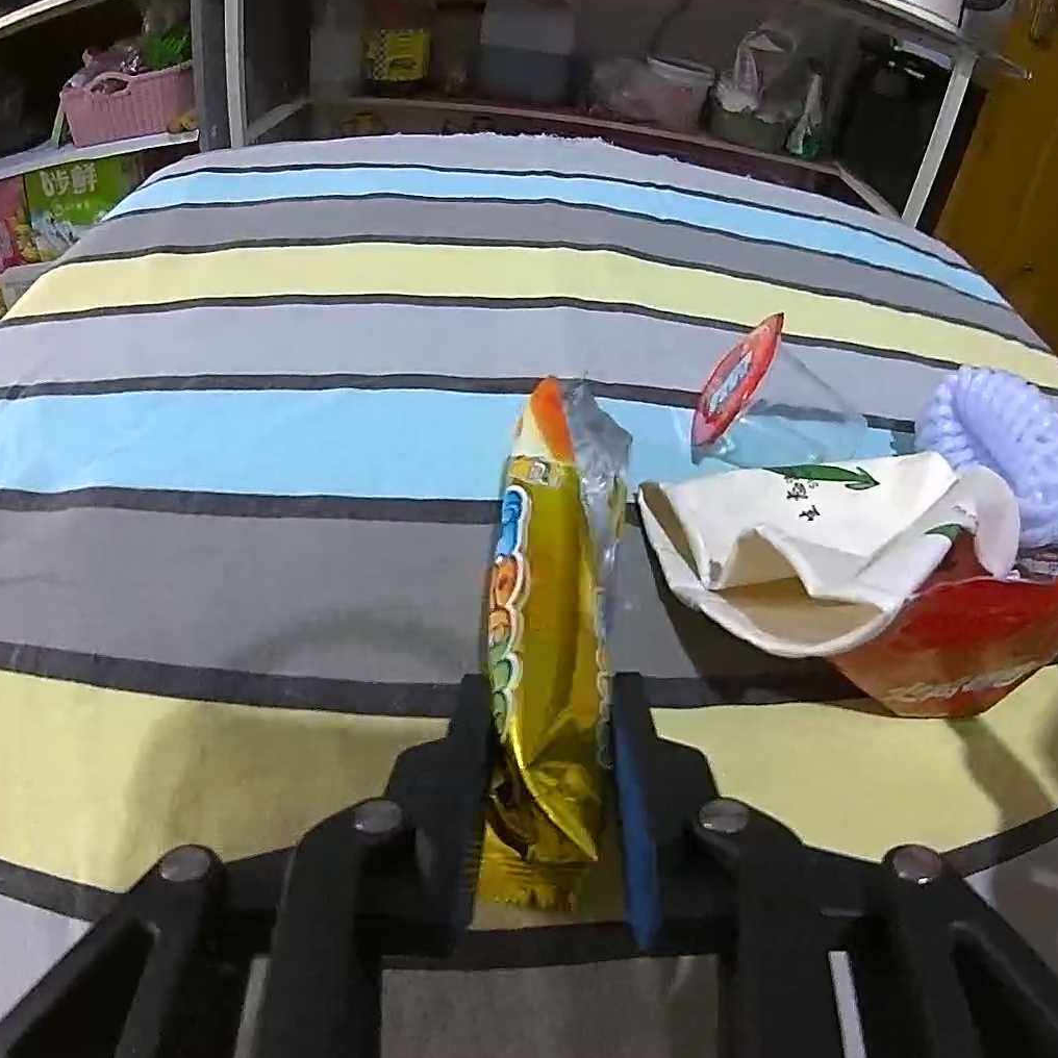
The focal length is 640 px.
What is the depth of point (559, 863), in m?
0.097
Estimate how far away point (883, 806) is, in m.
0.120
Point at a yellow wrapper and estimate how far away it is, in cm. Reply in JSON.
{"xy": [564, 504], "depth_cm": 13.1}
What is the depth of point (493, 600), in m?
0.120
